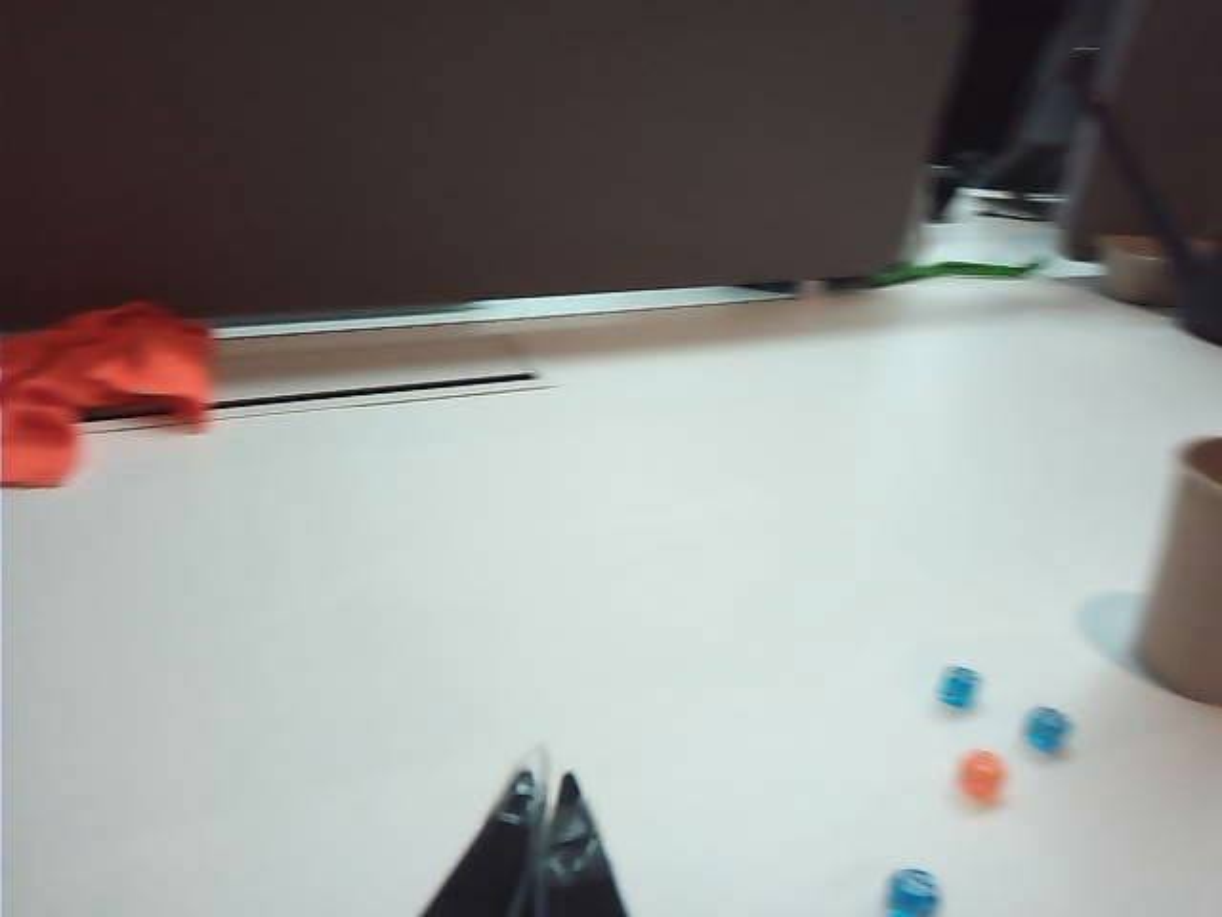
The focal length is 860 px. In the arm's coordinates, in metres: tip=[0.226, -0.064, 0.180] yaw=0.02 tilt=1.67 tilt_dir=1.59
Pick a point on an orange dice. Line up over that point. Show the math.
Orange dice: pixel (982, 768)
Spot straight below the gripper: below the image
Error right in the image: about 0.129 m
Error up in the image: about 0.163 m
Image right, in the arm's axes = (cos(yaw), sin(yaw)) = (cos(0.02), sin(0.02)) = (1.000, 0.020)
Image up, in the arm's axes = (-sin(yaw), cos(yaw)) = (-0.020, 1.000)
Move = error right * image right + error up * image up = 0.129 * (1.000, 0.020) + 0.163 * (-0.020, 1.000) = (0.126, 0.166) m
New position = tip + move = (0.226, -0.064) + (0.126, 0.166) = (0.352, 0.102) m
Length of the move = sqrt(0.126^2 + 0.166^2) = 0.208 m
Lined up to begin with (within 0.02 m)? 0.208 >= 0.02, so no
